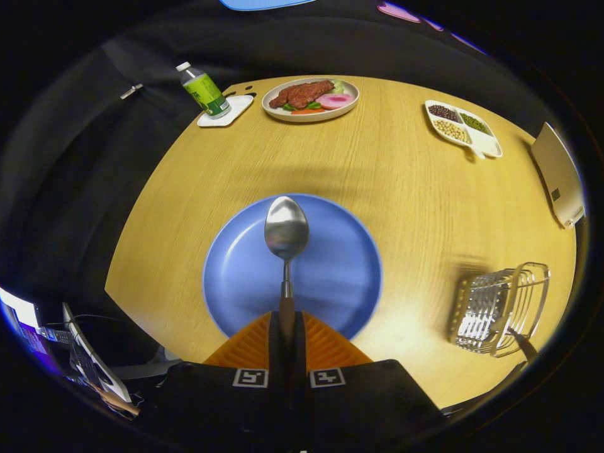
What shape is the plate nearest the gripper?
Round
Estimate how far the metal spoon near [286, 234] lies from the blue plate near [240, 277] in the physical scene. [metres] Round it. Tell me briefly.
Roughly 0.11 meters in a straight line.
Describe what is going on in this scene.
A gripper with orange fingers is holding a spoon above a plate on a wooden table. Around the table are a bottle, a dish of food, a divided tray of what look like beans or grains, and a wire basket. Dark fabric surrounds much of the table.
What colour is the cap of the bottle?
White
